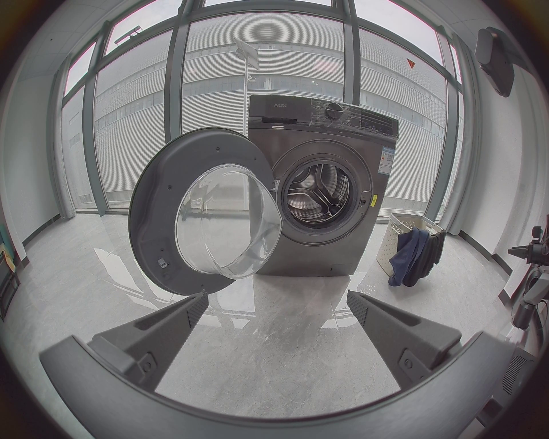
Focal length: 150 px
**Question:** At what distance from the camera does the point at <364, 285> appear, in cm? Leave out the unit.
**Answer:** 73

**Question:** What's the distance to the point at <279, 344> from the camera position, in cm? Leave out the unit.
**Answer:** 47

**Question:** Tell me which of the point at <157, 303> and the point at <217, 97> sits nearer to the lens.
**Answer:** point at <157, 303>

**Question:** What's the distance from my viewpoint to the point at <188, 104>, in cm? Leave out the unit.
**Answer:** 98

